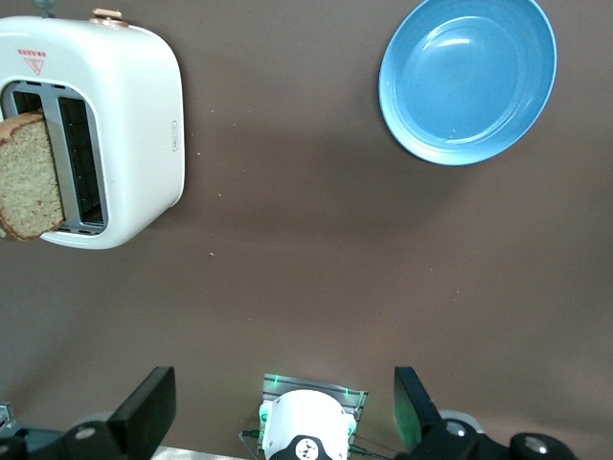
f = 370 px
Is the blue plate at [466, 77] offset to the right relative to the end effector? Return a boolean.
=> True
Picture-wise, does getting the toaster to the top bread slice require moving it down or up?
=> down
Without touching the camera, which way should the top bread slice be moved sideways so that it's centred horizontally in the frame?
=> right
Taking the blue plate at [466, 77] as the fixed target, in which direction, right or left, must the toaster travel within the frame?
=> right
